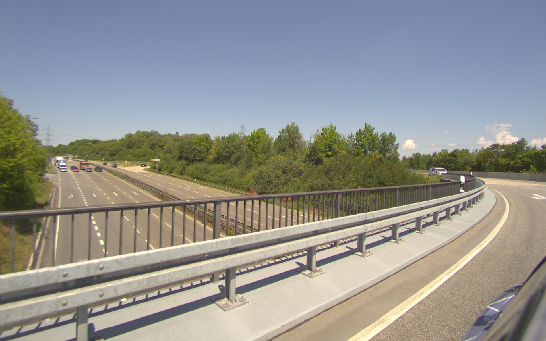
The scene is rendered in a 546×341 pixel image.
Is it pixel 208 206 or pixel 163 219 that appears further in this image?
pixel 208 206

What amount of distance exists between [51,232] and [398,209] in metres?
34.8

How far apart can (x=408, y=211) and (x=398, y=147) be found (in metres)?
49.9

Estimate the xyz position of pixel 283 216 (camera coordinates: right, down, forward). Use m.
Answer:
(2.08, 7.04, 41.70)

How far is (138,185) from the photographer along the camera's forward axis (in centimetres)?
6920

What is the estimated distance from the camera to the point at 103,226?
31.9m

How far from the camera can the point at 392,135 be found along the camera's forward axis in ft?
170

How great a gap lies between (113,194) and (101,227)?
88.5ft

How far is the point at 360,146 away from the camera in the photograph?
60.1m

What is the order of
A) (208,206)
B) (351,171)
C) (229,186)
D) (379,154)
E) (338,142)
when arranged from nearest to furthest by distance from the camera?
(208,206), (351,171), (379,154), (338,142), (229,186)

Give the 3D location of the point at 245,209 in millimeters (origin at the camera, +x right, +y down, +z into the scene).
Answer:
(-3911, 6624, 45898)

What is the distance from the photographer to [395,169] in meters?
48.9

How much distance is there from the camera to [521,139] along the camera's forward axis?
63924 millimetres

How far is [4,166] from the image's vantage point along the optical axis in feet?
69.8

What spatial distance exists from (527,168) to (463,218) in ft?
213

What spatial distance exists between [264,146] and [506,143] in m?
60.3

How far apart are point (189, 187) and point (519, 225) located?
69.0 m

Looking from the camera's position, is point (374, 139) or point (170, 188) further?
point (170, 188)

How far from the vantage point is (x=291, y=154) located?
71.5m

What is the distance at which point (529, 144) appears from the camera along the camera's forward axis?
62595mm

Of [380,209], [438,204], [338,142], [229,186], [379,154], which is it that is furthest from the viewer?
[229,186]

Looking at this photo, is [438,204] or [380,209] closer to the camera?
[380,209]

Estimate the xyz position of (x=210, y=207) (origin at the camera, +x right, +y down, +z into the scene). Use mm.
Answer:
(-9852, 6410, 46944)
